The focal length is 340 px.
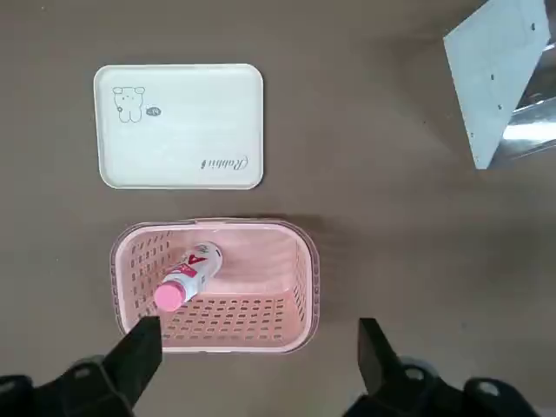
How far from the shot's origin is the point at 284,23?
0.59m

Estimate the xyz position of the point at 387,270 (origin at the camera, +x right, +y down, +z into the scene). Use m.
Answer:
(0.205, 0.110, 0.644)

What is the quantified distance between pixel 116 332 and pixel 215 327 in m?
0.27

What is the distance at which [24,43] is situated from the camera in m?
0.61

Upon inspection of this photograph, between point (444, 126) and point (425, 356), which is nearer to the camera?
point (444, 126)

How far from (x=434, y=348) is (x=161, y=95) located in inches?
28.07

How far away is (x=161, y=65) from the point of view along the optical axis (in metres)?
0.60

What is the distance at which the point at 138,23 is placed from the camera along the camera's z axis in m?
0.59

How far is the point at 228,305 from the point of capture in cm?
62.6

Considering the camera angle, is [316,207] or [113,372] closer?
[113,372]

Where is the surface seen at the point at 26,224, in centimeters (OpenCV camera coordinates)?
(-49.9, 2.3, 65.9)

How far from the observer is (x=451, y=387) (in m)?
0.10

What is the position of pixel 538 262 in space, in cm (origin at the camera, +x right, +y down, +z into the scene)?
(48.7, 9.4, 62.9)

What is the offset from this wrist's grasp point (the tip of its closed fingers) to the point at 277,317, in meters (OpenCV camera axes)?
(0.005, 0.129, 0.423)

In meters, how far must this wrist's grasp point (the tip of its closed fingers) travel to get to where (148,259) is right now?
0.46

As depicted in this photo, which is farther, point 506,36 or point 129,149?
point 129,149

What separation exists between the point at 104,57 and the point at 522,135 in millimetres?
735

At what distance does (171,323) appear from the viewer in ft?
1.86

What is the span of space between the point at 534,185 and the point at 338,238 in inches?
14.52

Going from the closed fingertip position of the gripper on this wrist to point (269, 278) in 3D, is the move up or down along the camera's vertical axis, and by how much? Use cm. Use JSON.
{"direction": "down", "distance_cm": 7.5}

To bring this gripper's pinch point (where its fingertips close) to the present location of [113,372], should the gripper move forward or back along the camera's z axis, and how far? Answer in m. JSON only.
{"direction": "back", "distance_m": 0.050}

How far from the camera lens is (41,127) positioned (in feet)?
2.06

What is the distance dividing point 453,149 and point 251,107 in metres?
0.37

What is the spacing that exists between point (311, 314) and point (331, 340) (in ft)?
0.75

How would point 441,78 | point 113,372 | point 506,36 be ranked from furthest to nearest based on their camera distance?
point 441,78 → point 506,36 → point 113,372

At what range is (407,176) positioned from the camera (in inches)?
24.26

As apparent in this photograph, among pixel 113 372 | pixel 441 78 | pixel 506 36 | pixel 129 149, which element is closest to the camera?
pixel 113 372
